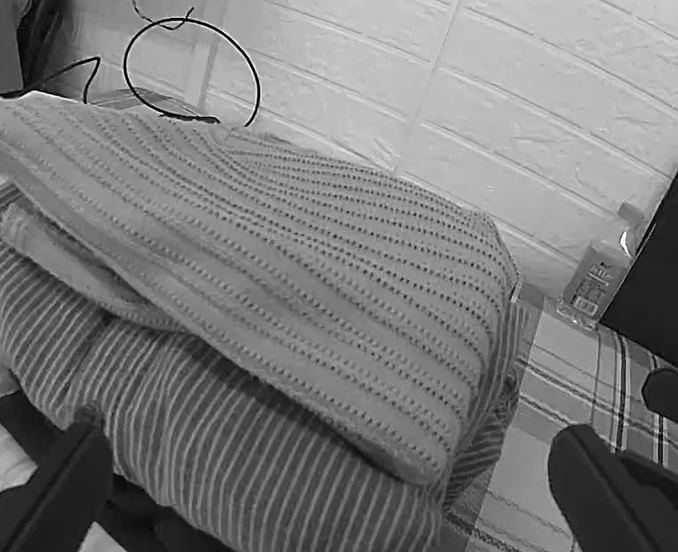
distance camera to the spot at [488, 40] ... 61 cm
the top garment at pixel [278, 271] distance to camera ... 18 cm
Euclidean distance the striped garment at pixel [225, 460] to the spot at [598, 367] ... 58 cm
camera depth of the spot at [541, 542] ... 39 cm
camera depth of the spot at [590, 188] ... 62 cm
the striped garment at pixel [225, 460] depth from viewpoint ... 18 cm
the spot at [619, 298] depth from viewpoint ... 62 cm
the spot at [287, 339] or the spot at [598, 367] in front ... the spot at [287, 339]
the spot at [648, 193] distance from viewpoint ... 58 cm
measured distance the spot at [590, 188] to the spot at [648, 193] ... 7 cm
